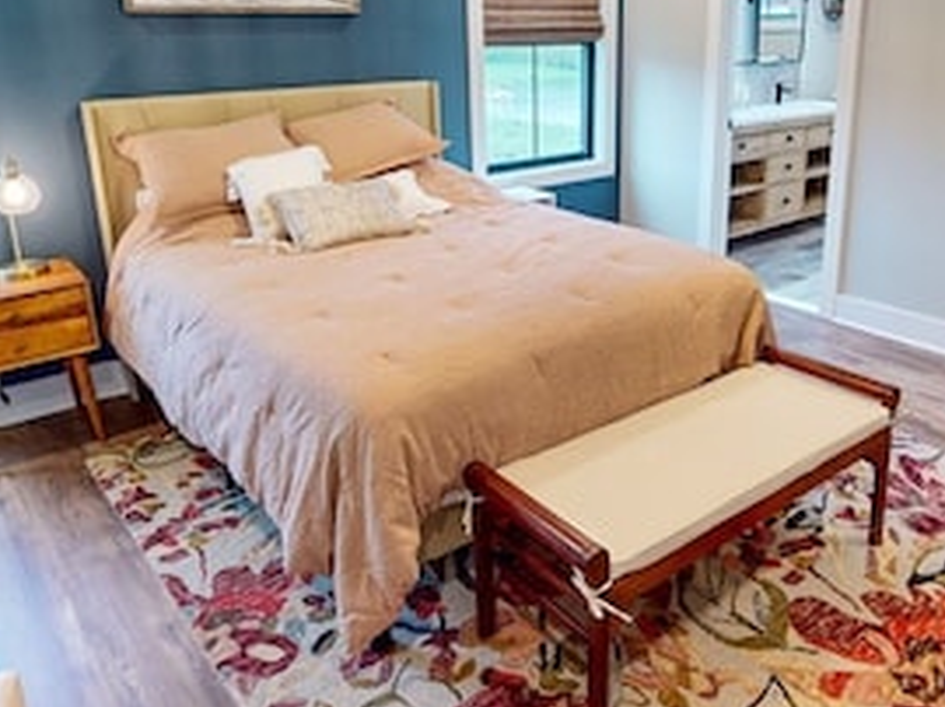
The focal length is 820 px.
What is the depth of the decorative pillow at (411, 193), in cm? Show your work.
Opposite edges: (389, 172), (438, 215)
True size ≈ 26.8 cm
Apparent size = √((438 - 389)² + (215 - 172)²) = 65 px
Distance from the camera = focal length · true size / apparent size = 820 · 26.8 / 65 = 338.1 cm
